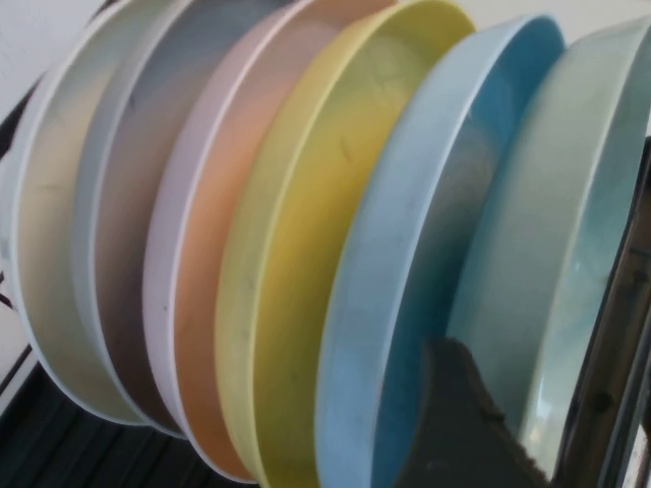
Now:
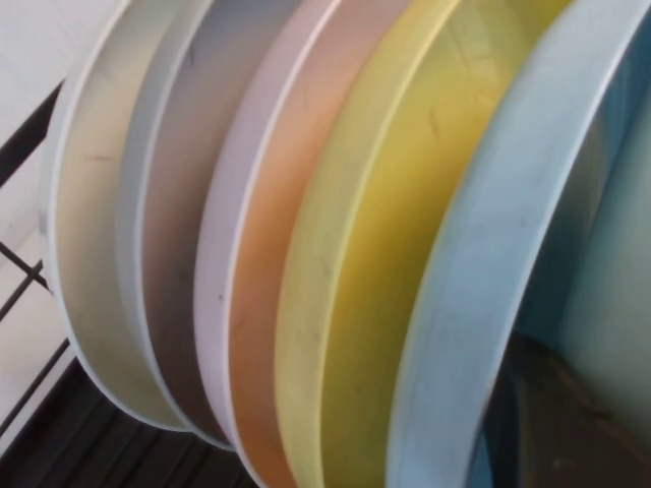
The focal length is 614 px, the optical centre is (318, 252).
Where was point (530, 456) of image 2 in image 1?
on the gripper
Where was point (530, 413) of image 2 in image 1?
on the gripper
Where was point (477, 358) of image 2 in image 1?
[368, 345]
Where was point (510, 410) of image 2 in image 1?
on the gripper
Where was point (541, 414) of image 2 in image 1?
on the gripper
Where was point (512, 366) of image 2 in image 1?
on the gripper
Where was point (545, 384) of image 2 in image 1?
on the gripper
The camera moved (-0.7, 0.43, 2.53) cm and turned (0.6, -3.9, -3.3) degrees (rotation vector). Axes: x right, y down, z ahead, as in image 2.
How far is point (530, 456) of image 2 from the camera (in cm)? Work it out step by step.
Match in image 1: it moves with the camera, so can't triangulate
Depth ≈ 7.5 cm
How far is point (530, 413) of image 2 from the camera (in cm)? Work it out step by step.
Match in image 1: it moves with the camera, so can't triangulate
Depth ≈ 8.5 cm
